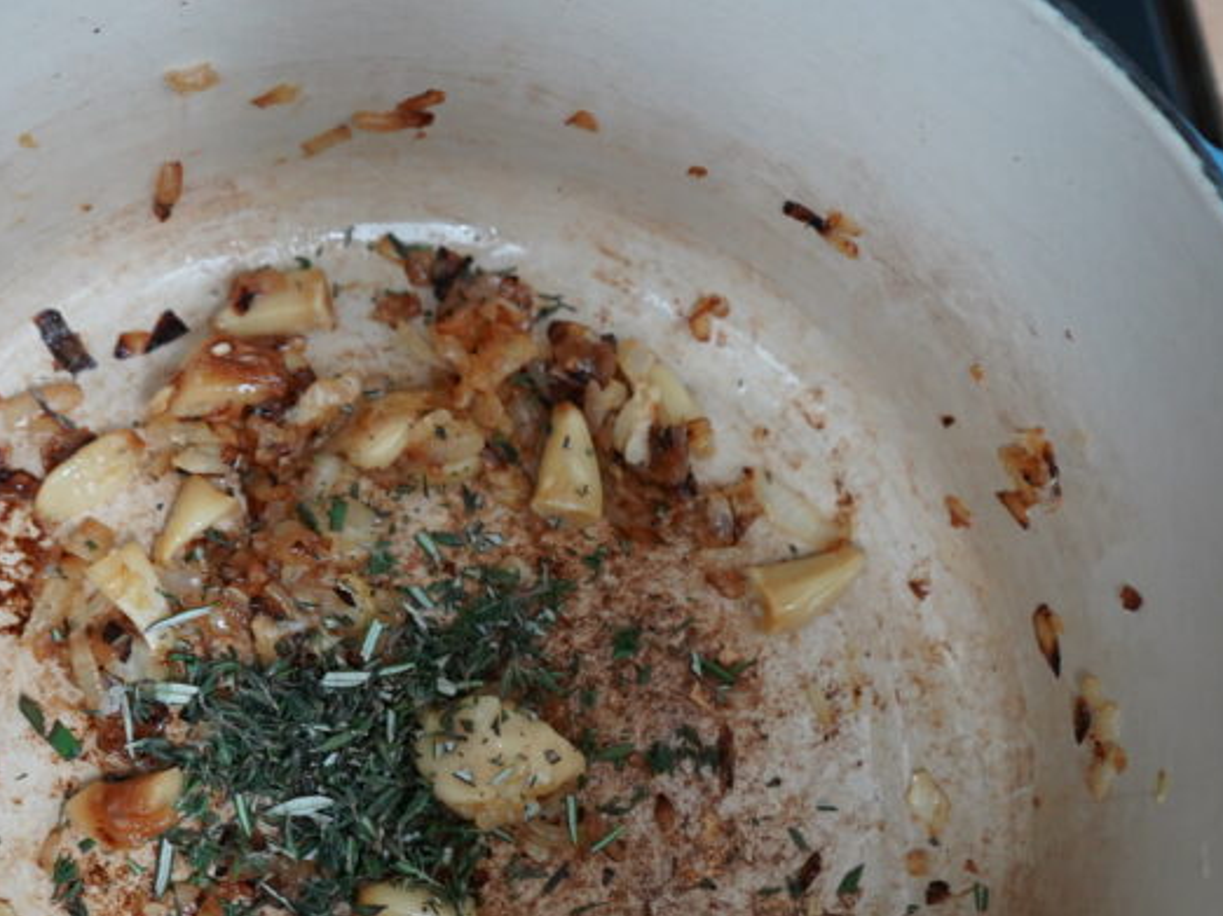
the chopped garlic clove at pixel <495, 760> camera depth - 32.9 centimetres
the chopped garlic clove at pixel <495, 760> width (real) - 2.0 centimetres
